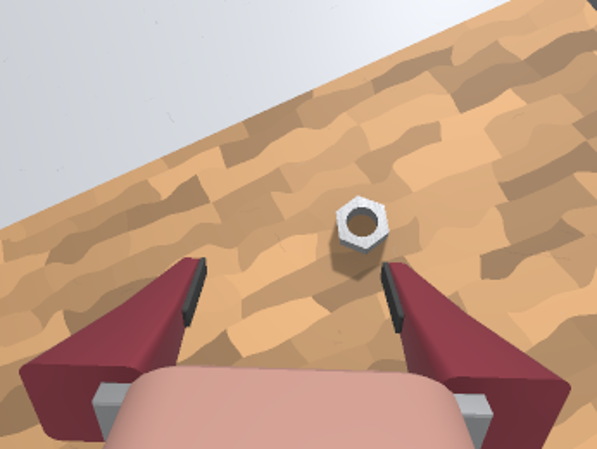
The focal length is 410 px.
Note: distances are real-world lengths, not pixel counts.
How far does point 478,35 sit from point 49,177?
29.3 cm

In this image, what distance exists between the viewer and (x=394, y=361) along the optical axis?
0.209m

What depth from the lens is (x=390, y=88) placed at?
9.96 inches

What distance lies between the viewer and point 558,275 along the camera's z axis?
8.32 inches

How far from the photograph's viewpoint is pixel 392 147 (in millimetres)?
242

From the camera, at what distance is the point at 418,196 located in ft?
0.760

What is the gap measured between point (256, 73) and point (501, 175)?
0.536 feet

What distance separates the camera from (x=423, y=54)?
25.7cm

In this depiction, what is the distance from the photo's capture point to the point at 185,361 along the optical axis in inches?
8.73

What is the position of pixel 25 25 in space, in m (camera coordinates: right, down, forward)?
(-0.216, -0.157, 0.310)

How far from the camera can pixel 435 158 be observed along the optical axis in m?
0.237

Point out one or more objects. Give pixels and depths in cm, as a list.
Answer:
- nut [368,211]: 22.4 cm

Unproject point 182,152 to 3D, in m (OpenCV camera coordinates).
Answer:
(-0.074, -0.046, 0.259)
